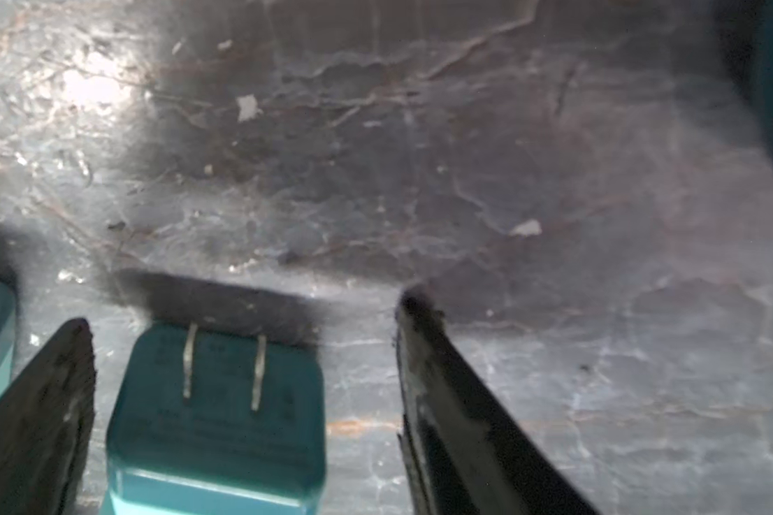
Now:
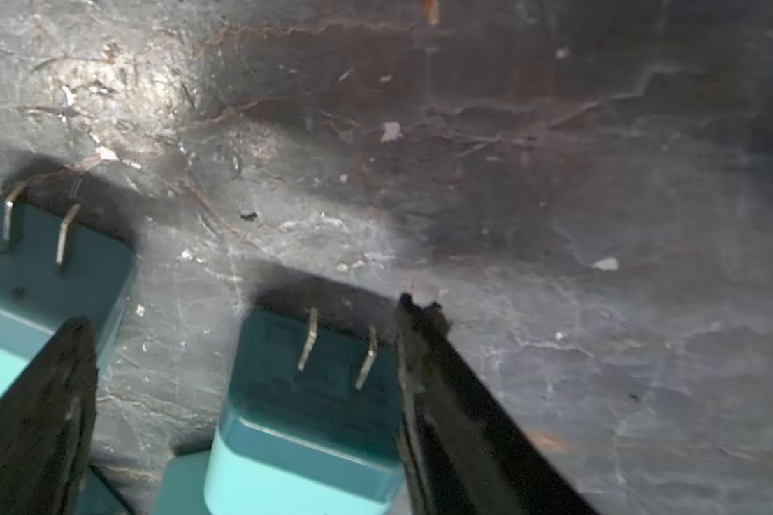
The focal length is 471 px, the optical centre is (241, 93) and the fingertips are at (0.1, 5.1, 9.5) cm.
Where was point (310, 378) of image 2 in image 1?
[203, 402]
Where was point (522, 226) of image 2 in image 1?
[422, 197]
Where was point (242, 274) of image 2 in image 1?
[130, 290]
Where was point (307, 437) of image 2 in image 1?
[200, 477]
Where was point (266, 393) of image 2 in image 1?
[149, 429]
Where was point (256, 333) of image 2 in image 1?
[147, 356]
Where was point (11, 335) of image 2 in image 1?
out of view
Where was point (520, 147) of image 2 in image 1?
[400, 106]
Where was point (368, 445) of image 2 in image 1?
[271, 476]
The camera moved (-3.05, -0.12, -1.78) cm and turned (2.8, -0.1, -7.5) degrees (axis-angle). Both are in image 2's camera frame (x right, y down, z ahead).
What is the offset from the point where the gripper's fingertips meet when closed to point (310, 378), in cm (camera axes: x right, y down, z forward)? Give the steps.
Same point in image 1: (203, 402)
Lens distortion: small
Corrected for the turn = (203, 402) rotated by (-2.8, 0.1, 7.5) degrees = (160, 428)
Shift in x = 160 - 310 = -150 px
Pixels from centre = 160 - 241 = -81 px
Depth = (focal length · move right - pixels from centre · move ahead) / shift = (471 · (-3.05) - (-81) · (-1.78)) / (-150) = (-1436.55 - 144.18) / (-150) = -1580.73 / (-150) = 10.5 cm
Right of the camera ≈ 1.6 cm
Down from the camera ≈ 6.0 cm
From the fingertips = (right, down, depth) - fingertips = (1.6, 6.0, 10.5) - (0.1, 5.1, 9.5) = (1.5, 0.9, 1.0) cm
Would closing now pinch that exact spot? maybe
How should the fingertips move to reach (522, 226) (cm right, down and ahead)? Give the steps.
Same point in image 1: (422, 197)
Lens distortion: small
Corrected for the turn = (422, 197) rotated by (-2.8, 0.1, 7.5) degrees = (409, 245)
Shift in x = 409 - 522 = -113 px
Pixels from centre = 409 - 241 = 168 px
Depth = (focal length · move right - pixels from centre · move ahead) / shift = (471 · (-3.05) - 168 · (-1.78)) / (-113) = (-1436.55 - (-299.04)) / (-113) = -1137.51 / (-113) = 10.1 cm
Right of the camera ≈ 6.1 cm
Down from the camera ≈ 2.7 cm
From the fingertips = (right, down, depth) - fingertips = (6.1, 2.7, 10.1) - (0.1, 5.1, 9.5) = (6.0, -2.4, 0.6) cm
Would closing now pinch that exact spot? no
